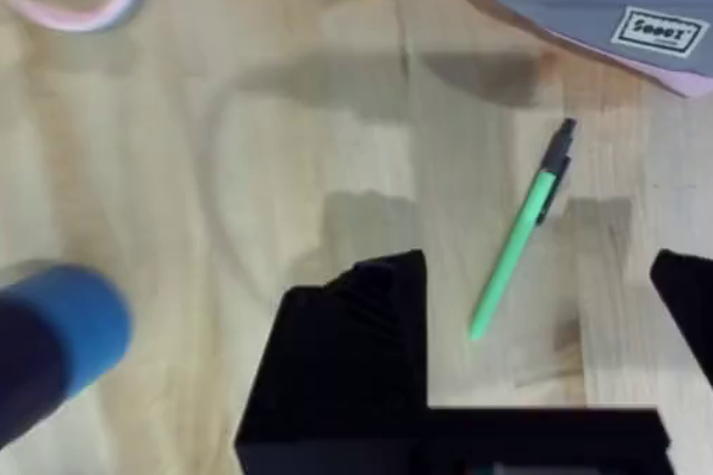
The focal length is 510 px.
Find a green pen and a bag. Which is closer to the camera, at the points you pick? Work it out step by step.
Green pen: at (518, 237), depth: about 30.9 cm
Bag: at (638, 20), depth: about 24.3 cm
Comparison: 24.3 < 30.9
Closer to the camera: bag
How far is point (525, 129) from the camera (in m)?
0.306
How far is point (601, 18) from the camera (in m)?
0.246
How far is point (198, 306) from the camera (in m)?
0.328
